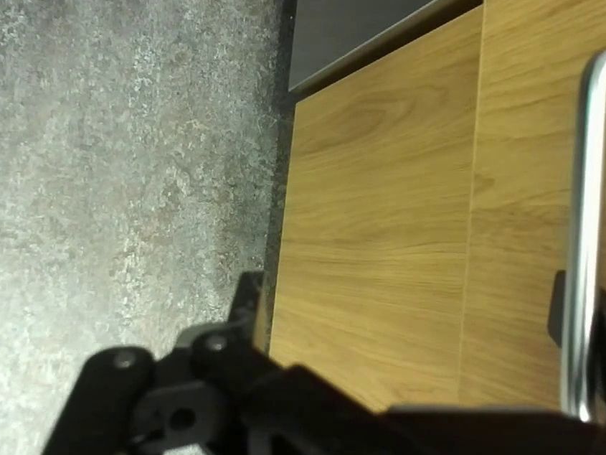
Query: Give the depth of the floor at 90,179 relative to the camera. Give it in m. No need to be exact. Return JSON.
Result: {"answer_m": 0.80}
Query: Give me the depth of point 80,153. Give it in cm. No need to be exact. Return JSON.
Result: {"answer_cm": 79}
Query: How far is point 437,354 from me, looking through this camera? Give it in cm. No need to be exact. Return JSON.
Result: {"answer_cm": 47}
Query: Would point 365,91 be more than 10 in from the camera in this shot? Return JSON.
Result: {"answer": true}
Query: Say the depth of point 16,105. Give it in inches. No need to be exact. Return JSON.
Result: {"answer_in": 30}
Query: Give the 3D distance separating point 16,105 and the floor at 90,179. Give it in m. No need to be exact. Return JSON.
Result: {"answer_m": 0.14}
